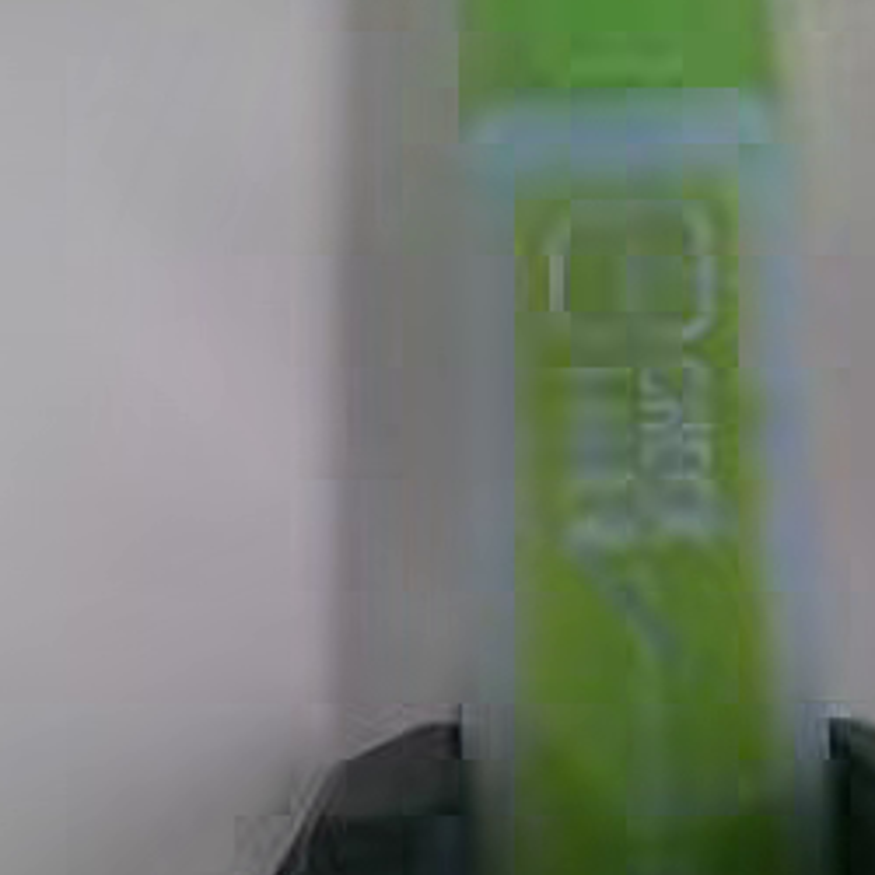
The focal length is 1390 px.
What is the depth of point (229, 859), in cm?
10.4
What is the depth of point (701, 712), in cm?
8.5
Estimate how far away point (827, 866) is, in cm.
8.3
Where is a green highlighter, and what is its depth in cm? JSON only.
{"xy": [649, 726], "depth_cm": 8.5}
